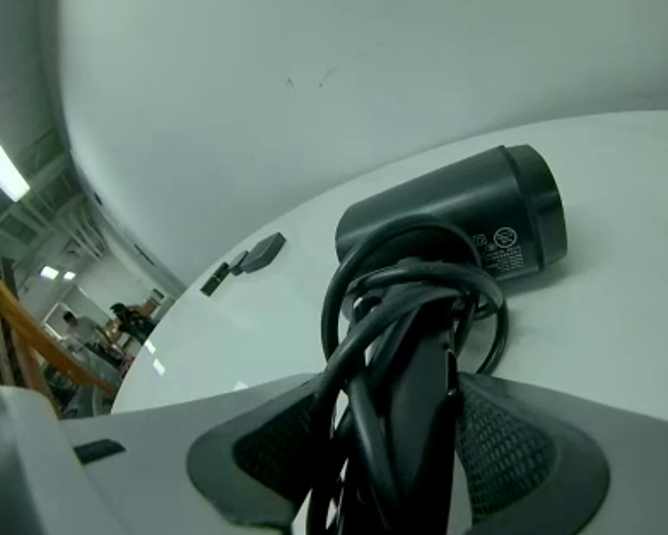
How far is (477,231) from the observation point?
0.114m

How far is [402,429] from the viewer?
0.085m

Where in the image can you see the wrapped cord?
[347,351]

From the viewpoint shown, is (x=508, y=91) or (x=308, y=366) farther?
(x=508, y=91)

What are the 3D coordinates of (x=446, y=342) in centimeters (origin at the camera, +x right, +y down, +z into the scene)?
(4.6, 3.3, 9.9)

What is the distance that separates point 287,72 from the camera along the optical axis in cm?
39.7

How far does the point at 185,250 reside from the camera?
1387 mm

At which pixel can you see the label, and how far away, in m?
[508, 246], 0.110 m

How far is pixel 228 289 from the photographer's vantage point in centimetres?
46.6

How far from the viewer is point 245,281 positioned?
0.437 m

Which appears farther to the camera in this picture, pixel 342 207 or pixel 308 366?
pixel 342 207

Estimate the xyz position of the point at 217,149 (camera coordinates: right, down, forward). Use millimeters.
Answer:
(-330, -314, 669)

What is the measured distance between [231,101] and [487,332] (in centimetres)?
65.0

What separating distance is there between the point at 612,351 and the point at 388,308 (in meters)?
0.105

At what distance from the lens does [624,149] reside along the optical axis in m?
0.120

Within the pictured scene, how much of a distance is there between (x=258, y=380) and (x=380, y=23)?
44.6 cm

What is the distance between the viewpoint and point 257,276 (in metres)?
0.419

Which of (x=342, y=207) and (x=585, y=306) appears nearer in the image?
(x=585, y=306)

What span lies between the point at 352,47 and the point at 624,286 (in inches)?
16.88
